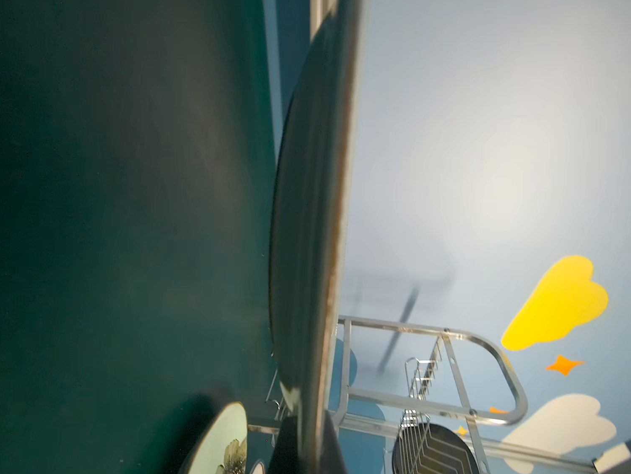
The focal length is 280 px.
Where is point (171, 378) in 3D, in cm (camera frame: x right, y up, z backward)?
(-11.5, -10.6, -21.2)

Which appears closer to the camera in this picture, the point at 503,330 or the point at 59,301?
the point at 59,301

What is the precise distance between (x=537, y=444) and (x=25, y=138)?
4.089ft

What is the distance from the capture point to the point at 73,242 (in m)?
0.13

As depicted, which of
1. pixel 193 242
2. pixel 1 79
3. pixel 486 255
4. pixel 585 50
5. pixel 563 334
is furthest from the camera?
pixel 563 334

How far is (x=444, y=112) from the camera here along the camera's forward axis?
41.1 cm

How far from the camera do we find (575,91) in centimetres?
37.6

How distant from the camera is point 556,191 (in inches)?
17.29

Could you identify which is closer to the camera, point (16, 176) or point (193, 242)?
point (16, 176)

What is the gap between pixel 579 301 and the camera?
0.54m

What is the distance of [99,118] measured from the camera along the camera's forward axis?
5.64 inches

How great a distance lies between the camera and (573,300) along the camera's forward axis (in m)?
0.54

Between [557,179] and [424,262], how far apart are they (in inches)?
8.58

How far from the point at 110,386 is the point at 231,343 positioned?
7.06 inches

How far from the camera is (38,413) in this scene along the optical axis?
0.381 feet

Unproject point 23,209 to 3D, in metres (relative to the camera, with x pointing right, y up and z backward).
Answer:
(-0.118, 0.011, -0.110)

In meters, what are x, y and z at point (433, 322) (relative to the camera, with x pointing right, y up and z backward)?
(0.261, -0.180, -0.629)

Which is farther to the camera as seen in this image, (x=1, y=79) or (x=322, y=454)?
(x=1, y=79)

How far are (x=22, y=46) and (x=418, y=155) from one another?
0.43 meters

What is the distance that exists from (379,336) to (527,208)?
39.2cm

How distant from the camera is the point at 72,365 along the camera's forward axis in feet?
0.43

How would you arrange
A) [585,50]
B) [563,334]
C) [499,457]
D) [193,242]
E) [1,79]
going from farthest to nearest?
[499,457] > [563,334] > [585,50] > [193,242] > [1,79]

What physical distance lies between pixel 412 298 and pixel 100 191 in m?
0.57
